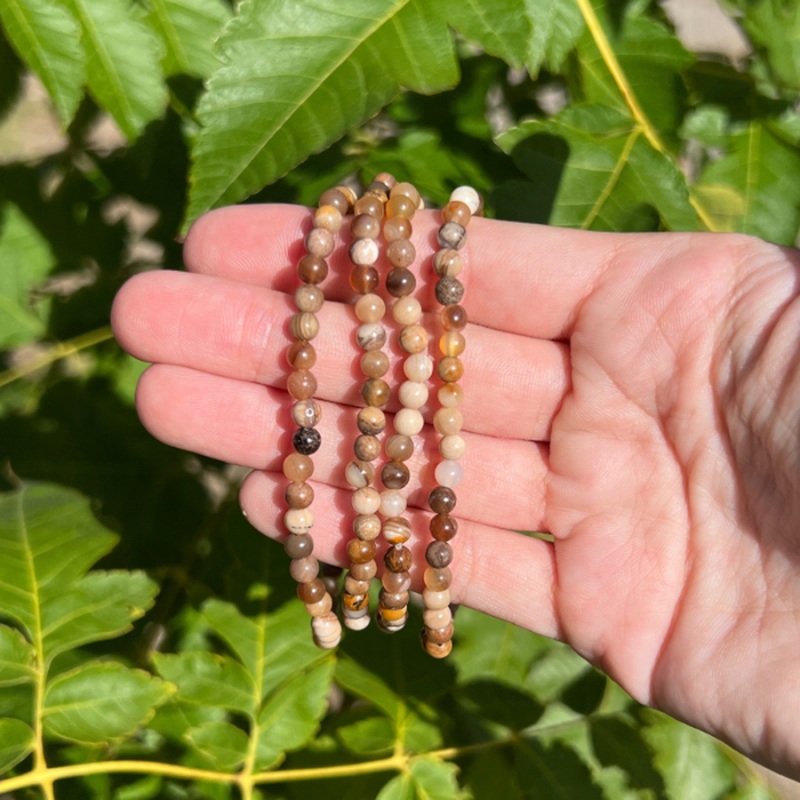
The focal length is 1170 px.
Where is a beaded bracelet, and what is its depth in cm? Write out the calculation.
Pixel: (447, 423)
Endpoints: (435, 655), (459, 187)
Size in the image = sqrt((459 - 435)^2 + (655 - 187)^2) = 469 px
Actual size ≈ 8.3 cm
Distance = focal length * actual size / size in the image = 1170 * 8.3 / 469 = 20.7 cm
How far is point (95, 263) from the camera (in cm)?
23.3
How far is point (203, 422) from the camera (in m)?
0.21
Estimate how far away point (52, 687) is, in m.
0.19
